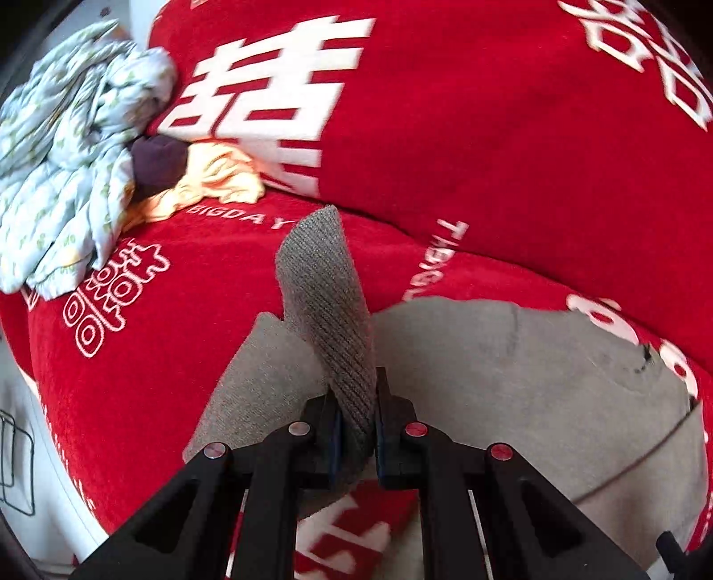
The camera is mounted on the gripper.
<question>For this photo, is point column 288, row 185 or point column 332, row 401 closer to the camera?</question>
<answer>Point column 332, row 401.</answer>
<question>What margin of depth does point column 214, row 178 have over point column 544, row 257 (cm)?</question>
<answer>7.5 cm.</answer>
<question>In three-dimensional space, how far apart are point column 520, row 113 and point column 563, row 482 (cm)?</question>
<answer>32.6 cm.</answer>
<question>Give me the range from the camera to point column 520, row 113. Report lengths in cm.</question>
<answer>18.8 cm.</answer>
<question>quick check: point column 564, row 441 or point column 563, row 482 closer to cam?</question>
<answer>Point column 563, row 482.</answer>
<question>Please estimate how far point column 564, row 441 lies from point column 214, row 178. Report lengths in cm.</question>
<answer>51.7 cm.</answer>
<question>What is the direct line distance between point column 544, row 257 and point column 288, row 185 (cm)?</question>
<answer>34.9 cm.</answer>
